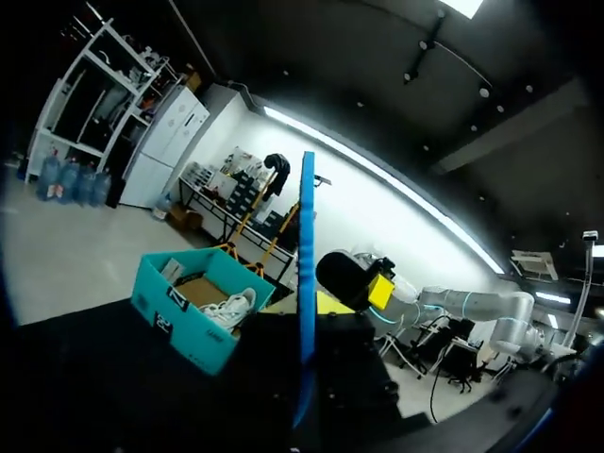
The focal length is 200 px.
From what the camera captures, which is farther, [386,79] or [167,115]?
[386,79]

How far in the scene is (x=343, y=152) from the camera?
10.024 ft

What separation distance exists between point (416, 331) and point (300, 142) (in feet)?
13.196

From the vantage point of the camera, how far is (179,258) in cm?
49.5

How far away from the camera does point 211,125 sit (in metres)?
2.801

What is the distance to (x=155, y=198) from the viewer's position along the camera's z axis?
2532 mm

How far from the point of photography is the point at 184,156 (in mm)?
2713

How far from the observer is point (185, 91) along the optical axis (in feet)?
6.319

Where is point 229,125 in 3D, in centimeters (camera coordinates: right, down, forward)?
(-145.6, -181.8, 325.8)

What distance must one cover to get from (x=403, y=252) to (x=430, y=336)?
5.232ft

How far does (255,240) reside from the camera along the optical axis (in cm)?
320.0

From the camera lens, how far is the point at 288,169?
8.474ft

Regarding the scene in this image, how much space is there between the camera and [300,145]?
3.370 m

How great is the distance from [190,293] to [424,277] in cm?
355.2

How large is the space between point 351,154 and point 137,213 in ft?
11.283

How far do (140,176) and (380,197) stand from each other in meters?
3.788

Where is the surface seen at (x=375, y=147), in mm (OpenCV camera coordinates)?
(1120, -1215, 2964)

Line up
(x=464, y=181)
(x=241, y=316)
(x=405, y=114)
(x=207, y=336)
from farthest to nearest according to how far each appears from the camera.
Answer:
1. (x=464, y=181)
2. (x=405, y=114)
3. (x=241, y=316)
4. (x=207, y=336)

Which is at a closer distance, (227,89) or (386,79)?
(386,79)

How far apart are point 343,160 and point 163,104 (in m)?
3.046

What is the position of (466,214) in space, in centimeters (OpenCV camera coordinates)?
(289.8, -13.0, 274.3)

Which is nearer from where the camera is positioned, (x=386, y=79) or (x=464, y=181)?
(x=386, y=79)

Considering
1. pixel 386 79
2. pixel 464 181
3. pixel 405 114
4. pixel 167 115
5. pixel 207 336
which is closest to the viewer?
pixel 207 336
